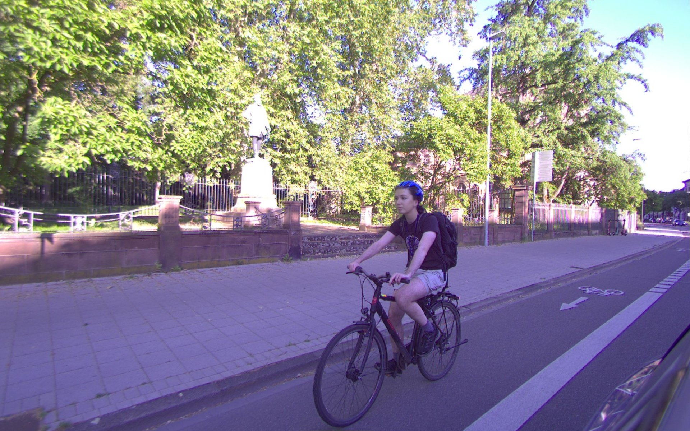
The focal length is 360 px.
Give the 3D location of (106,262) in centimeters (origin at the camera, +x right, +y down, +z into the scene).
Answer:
(-428, 90, 652)

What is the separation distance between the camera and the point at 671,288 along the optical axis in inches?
300

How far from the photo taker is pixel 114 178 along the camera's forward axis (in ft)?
48.7

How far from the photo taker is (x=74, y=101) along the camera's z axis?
19.5ft

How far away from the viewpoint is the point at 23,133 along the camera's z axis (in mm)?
7731

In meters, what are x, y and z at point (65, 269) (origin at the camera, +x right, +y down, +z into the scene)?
(-4.72, 0.97, 6.14)

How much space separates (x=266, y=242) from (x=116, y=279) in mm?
3243

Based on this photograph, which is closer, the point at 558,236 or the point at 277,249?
the point at 277,249

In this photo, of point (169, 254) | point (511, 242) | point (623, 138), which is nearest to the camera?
point (169, 254)

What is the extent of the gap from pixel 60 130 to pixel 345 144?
32.3m

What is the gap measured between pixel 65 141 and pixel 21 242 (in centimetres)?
173

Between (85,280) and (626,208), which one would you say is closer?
(85,280)

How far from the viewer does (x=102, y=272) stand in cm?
650

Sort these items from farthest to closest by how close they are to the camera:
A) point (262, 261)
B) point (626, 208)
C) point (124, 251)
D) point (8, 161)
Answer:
point (626, 208) → point (8, 161) → point (262, 261) → point (124, 251)

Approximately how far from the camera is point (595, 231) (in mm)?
25902

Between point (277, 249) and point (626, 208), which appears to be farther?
point (626, 208)

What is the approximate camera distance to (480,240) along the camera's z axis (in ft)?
50.1

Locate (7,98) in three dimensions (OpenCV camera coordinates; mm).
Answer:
(-7106, -2321, 7601)

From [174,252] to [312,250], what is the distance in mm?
3708

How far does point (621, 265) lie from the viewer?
11330 millimetres

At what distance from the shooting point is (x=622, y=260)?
1232 cm

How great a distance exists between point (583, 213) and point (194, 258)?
85.1 ft

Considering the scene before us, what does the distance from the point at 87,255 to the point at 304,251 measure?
4.90 m
